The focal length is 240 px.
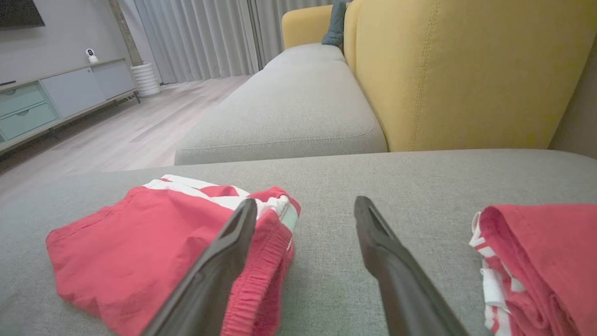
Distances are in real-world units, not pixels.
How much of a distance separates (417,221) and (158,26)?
4367 mm

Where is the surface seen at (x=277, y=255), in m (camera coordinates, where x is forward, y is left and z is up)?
(0.157, 0.014, -0.058)

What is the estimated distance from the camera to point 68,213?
347mm

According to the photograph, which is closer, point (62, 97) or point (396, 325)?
point (396, 325)

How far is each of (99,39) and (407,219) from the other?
372.6 cm

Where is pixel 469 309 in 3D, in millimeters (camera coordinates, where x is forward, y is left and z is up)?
(163, -124, -103)

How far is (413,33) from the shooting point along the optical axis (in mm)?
446

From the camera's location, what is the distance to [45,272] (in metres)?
0.25

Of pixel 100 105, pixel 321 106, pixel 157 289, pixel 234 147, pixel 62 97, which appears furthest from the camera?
pixel 100 105

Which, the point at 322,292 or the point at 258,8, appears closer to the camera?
the point at 322,292

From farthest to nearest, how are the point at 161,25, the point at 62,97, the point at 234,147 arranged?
the point at 161,25 > the point at 62,97 > the point at 234,147

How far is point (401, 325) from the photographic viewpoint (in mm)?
59

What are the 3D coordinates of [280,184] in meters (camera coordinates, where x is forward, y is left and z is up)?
(0.335, 0.025, -0.024)

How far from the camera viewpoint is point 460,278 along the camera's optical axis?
18.3 cm

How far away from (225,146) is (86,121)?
108.21 inches

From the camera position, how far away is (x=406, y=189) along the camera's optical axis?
29.3 cm

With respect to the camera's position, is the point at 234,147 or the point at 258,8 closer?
the point at 234,147

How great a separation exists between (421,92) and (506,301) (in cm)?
40.3

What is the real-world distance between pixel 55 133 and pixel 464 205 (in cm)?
284.4

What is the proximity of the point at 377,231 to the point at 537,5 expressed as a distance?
1.680ft

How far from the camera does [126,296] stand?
7.15 inches

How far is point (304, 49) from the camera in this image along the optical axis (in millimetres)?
2083

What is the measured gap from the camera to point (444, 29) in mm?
399
